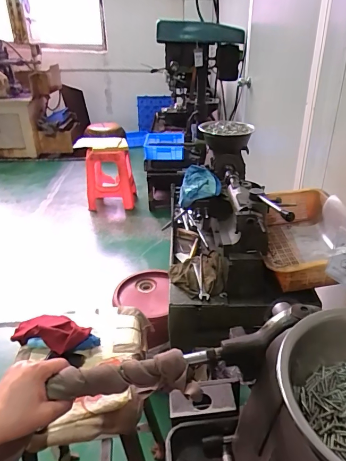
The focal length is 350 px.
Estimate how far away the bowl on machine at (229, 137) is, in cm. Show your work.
Edges: (197, 128), (254, 129)
Real size ≈ 17.9 cm
Apparent size = √((254 − 197)² + (129 − 128)²) = 57 px
Depth = focal length × real size ÷ apparent size = 350 × 17.9 ÷ 57 = 109.9 cm
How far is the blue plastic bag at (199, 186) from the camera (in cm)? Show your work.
Edges: (190, 165), (190, 205)
Real size ≈ 11.6 cm
Apparent size = 205 − 165 = 40 px
Depth = focal length × real size ÷ apparent size = 350 × 11.6 ÷ 40 = 101.5 cm
